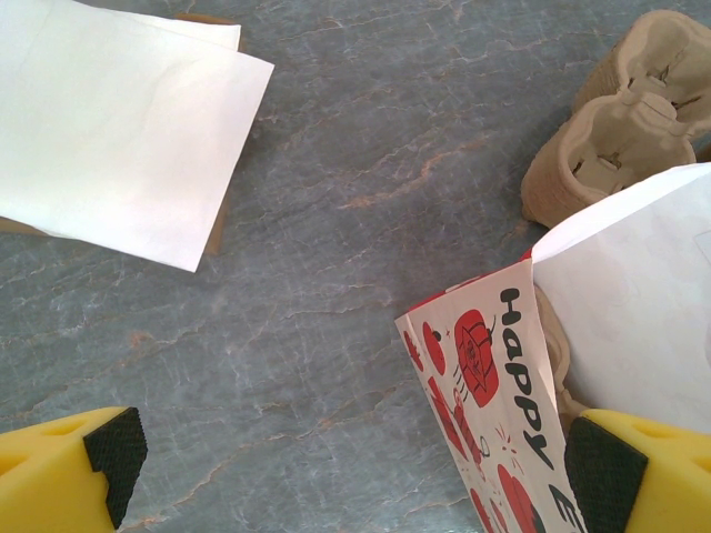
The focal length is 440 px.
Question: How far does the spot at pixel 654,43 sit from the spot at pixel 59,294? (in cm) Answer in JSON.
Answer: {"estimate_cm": 58.3}

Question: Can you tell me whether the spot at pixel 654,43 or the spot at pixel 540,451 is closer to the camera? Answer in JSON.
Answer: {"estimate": "spot at pixel 540,451"}

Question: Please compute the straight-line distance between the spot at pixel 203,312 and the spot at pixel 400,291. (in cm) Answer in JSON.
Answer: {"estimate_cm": 18.2}

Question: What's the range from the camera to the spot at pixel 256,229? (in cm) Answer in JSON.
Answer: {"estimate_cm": 41.6}

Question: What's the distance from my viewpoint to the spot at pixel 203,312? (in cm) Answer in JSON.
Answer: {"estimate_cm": 39.5}

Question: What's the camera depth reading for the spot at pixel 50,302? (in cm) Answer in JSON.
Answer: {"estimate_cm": 38.4}

